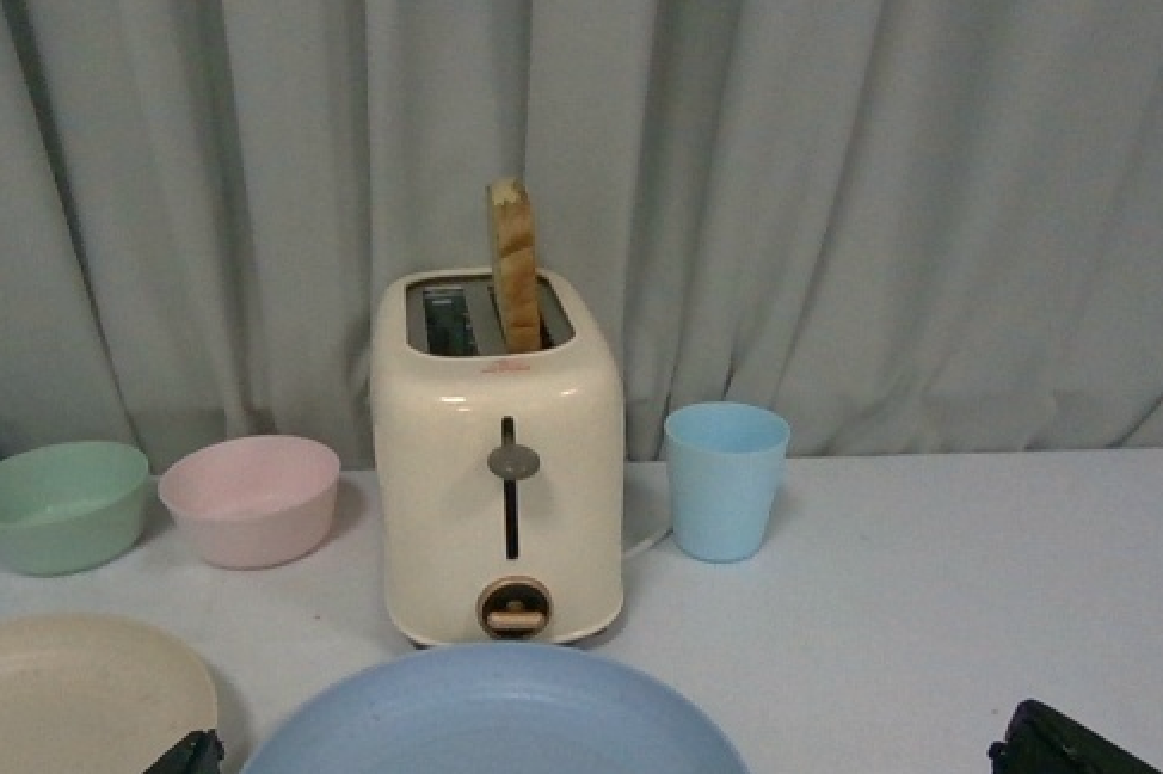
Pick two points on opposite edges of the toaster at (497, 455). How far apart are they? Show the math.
Physical size ≈ 12.5 cm
Opposite edges: (376, 457), (622, 453)
Size in the image = √((622 - 376)² + (457 - 453)²) = 246 px
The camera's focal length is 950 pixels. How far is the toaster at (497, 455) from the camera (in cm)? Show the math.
Depth = focal length · physical size / size in the image = 950 · 12.5 / 246 = 48.3 cm
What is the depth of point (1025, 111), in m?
0.585
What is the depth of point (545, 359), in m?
0.478
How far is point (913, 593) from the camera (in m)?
0.582
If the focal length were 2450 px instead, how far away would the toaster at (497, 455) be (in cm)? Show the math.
Depth = focal length · physical size / size in the image = 2450 · 12.5 / 246 = 124.5 cm
